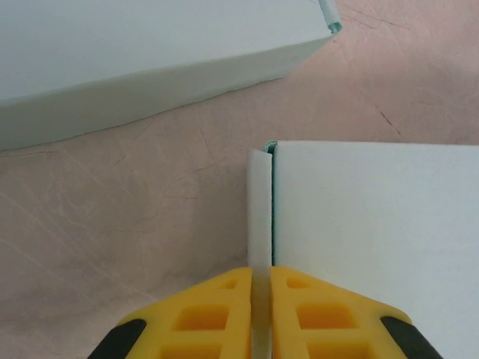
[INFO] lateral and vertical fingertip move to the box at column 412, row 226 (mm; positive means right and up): (50, 7)
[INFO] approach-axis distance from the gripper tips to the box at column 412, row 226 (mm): 18
